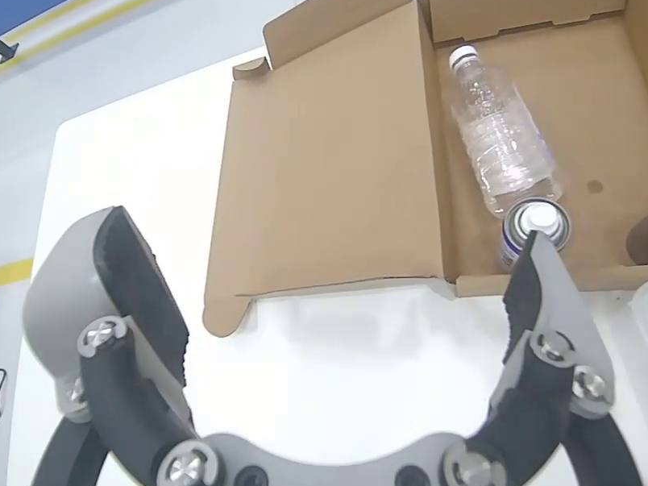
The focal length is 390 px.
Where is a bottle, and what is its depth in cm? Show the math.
Pixel: (509, 155)
Endpoints: (463, 139), (530, 115)
Size in the image = sqrt((530 - 463)^2 + (139 - 115)^2) = 71 px
Physical size: about 6.0 cm
Depth = focal length * physical size / size in the image = 390 * 6.0 / 71 = 33.0 cm
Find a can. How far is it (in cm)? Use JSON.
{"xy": [545, 217], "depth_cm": 25.7}
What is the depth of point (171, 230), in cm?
48.7
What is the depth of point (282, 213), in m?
0.42
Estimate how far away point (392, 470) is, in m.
0.06
